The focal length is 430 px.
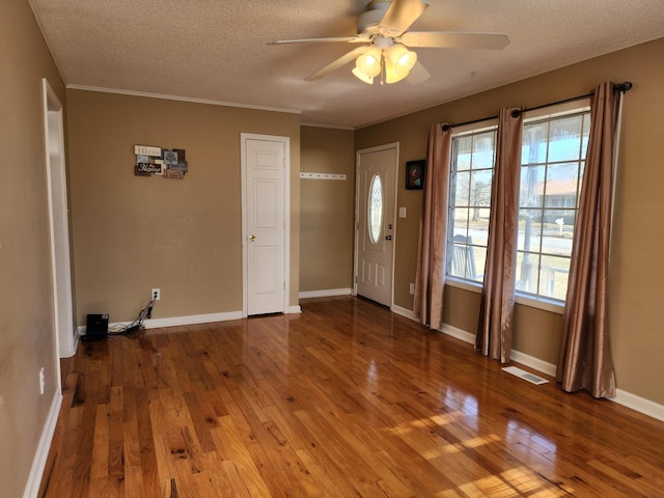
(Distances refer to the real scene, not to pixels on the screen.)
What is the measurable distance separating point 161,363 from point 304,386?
129 cm

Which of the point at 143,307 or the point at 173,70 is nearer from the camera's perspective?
the point at 173,70

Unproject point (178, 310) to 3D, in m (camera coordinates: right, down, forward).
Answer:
(-1.67, 0.67, 4.69)

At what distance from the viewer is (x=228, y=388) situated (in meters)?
3.15

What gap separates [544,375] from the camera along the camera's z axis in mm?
3439

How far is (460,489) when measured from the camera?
81.7 inches

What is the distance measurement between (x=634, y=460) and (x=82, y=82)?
16.5ft

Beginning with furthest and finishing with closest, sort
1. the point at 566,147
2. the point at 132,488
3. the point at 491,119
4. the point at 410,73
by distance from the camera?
the point at 491,119 → the point at 566,147 → the point at 410,73 → the point at 132,488

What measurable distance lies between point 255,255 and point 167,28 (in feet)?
9.04

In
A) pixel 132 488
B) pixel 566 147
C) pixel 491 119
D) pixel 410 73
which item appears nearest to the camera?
pixel 132 488

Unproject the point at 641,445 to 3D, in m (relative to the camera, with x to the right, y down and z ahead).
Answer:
(1.77, 1.12, 2.46)

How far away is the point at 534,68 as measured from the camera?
338 centimetres

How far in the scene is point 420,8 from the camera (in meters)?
1.87

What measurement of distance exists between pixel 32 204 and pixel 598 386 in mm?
3702

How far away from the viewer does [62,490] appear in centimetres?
202

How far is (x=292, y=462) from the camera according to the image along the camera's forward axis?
2.28 meters

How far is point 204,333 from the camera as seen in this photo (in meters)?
4.43

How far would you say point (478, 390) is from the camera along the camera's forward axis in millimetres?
3172

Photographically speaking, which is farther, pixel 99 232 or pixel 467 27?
pixel 99 232

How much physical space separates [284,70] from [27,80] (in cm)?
182

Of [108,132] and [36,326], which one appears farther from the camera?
[108,132]

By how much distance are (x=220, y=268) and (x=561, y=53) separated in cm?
376

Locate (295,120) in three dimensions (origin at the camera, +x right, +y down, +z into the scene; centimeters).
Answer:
(-44, -152, 510)
